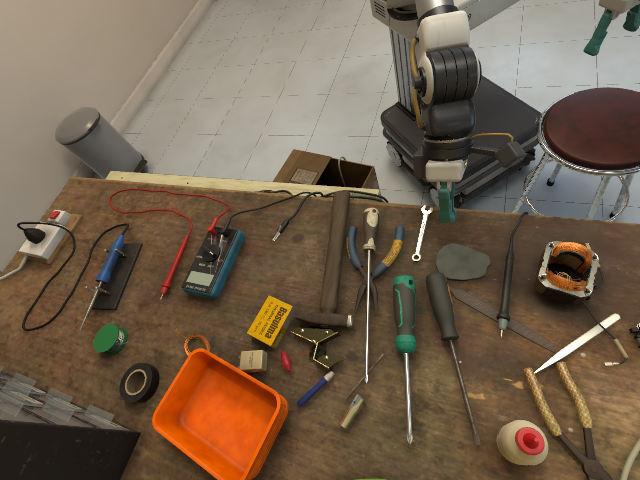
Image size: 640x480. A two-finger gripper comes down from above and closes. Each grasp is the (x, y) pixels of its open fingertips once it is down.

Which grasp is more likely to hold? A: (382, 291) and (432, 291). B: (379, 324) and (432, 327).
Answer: B

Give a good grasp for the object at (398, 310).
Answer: [[386, 332], [426, 337]]

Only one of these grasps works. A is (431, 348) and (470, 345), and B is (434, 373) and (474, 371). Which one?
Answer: A

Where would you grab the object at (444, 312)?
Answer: [[442, 353], [463, 351]]

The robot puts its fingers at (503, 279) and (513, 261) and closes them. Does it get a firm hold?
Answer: No

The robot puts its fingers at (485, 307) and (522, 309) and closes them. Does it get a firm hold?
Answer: Yes

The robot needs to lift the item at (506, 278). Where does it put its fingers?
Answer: [[495, 268], [521, 272]]

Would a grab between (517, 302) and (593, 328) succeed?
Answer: No

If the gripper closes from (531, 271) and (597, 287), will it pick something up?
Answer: Yes

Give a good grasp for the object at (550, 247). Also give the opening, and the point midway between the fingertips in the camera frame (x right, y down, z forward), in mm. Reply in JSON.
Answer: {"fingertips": [[529, 264], [603, 285]], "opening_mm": 87, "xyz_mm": [336, 48, 501]}

